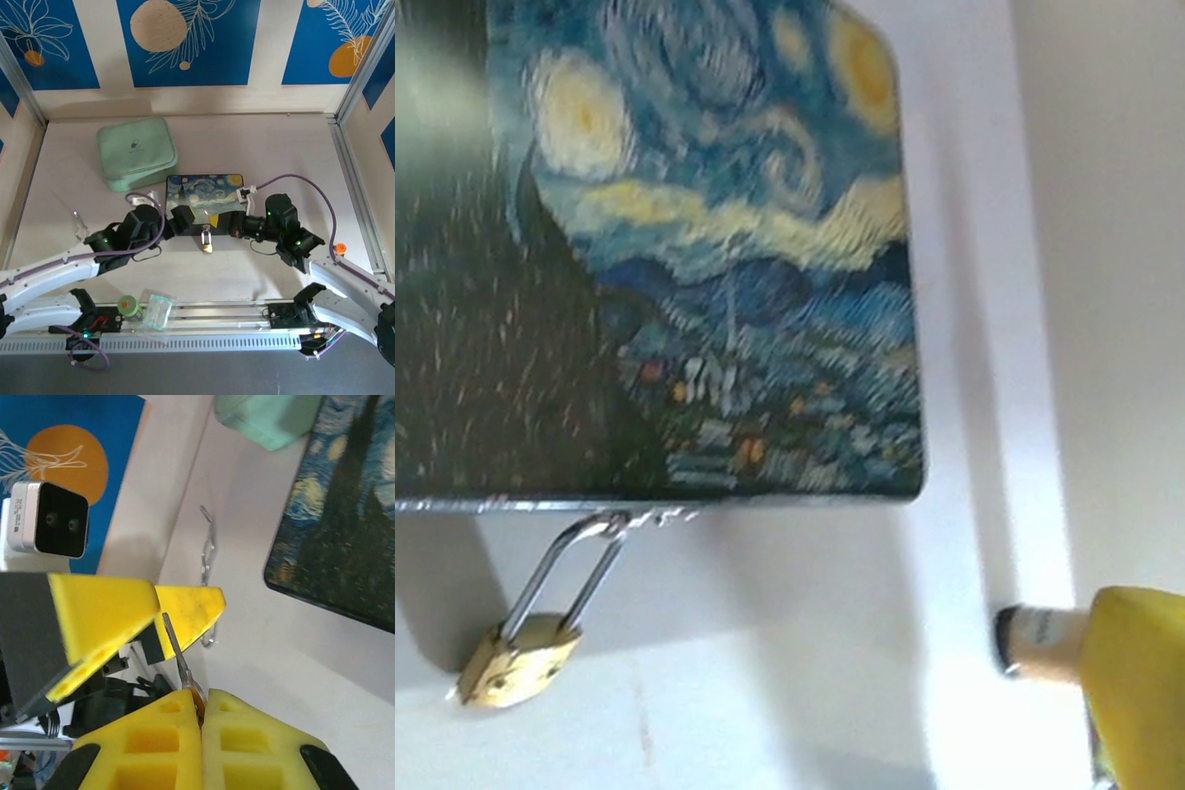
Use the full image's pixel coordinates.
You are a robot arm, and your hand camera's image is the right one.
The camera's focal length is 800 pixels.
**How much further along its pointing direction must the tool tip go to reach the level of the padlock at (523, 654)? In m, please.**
0.090 metres

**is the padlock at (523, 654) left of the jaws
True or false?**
True

